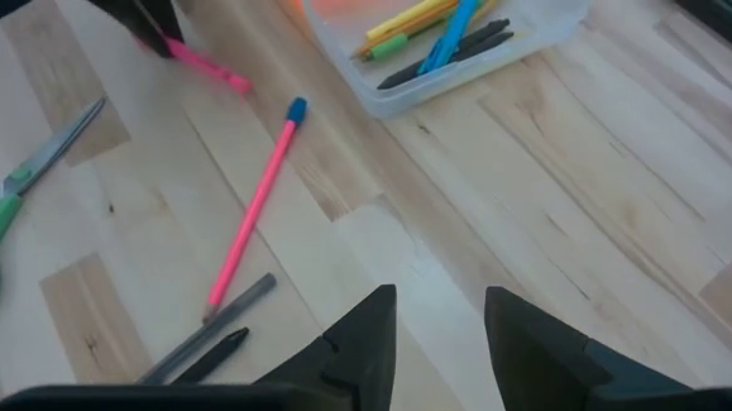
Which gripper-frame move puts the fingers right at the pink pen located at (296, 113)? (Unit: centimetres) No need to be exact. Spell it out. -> left by nine centimetres / up by three centimetres / forward by twenty-four centimetres
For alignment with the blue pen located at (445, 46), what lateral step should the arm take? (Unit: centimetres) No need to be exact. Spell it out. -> right by two centimetres
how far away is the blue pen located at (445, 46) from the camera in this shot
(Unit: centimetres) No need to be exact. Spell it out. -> thirty-three centimetres
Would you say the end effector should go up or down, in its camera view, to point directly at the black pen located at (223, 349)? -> down
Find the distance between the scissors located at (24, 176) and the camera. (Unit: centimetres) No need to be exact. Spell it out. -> twenty-nine centimetres
